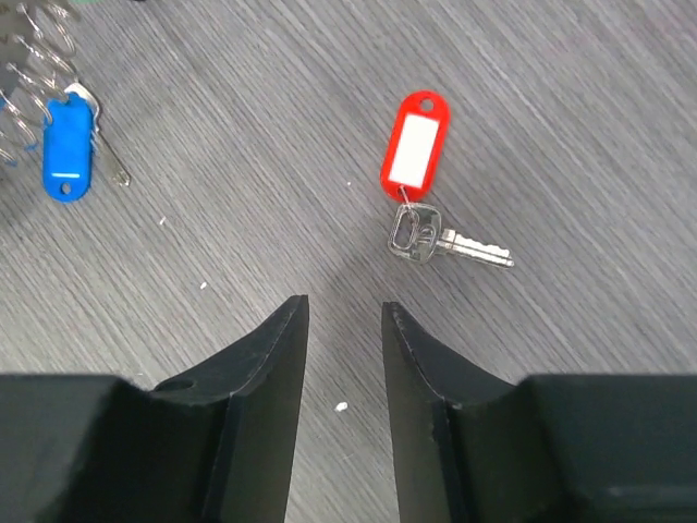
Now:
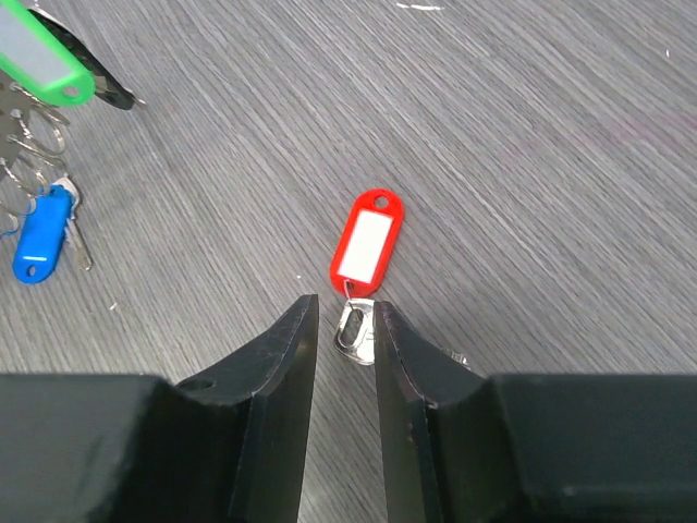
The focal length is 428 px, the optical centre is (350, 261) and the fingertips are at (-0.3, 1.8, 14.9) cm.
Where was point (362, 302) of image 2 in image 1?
[413, 207]
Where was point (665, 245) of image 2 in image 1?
[692, 142]
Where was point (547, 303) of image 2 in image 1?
[582, 200]
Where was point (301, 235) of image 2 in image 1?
[347, 142]
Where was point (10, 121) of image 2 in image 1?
[16, 18]
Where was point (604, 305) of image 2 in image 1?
[632, 200]
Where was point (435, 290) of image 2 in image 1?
[480, 191]
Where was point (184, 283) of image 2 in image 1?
[232, 194]
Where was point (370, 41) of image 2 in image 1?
out of view
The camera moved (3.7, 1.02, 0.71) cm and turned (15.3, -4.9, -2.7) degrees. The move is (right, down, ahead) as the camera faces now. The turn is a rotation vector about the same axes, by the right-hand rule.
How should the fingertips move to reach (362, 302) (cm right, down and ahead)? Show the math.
Same point in image 1: (413, 207)
Lens distortion: small
With the camera's turn undone = (413, 207) rotated by (-15.3, 4.9, 2.7) degrees = (451, 326)
Shift in x = 451 - 362 = 89 px
Pixels from centre = 451 - 350 = 101 px
Depth = (focal length * move right - pixels from centre * move ahead) / shift = (428 * 3.7 - 101 * 0.71) / 89 = (1583.6 - 71.71) / 89 = 1511.89 / 89 = 17.0 cm
Right of the camera = (x - centre x) * depth / focal length = (362 - 350) * 17.0 / 428 = 0.5 cm
Down from the camera = (y - centre y) * depth / focal length = (302 - 261) * 17.0 / 428 = 1.6 cm
Offset = (right, down, depth) - fingertips = (0.5, 1.6, 17.0) - (-0.3, 1.8, 14.9) = (0.8, -0.2, 2.1) cm
Would closing now pinch that exact spot? maybe
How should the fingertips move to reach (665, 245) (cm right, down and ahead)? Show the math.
Same point in image 1: (692, 142)
Lens distortion: small
With the camera's turn undone = (692, 142) rotated by (-15.3, 4.9, 2.7) degrees = (746, 272)
Shift in x = 746 - 665 = 81 px
Pixels from centre = 746 - 350 = 396 px
Depth = (focal length * move right - pixels from centre * move ahead) / shift = (428 * 3.7 - 396 * 0.71) / 81 = (1583.6 - 281.16) / 81 = 1302.44 / 81 = 16.1 cm
Right of the camera ~ 12.1 cm
Down from the camera ~ -0.6 cm
Offset = (right, down, depth) - fingertips = (12.1, -0.6, 16.1) - (-0.3, 1.8, 14.9) = (12.4, -2.4, 1.2) cm
Would closing now pinch that exact spot? no
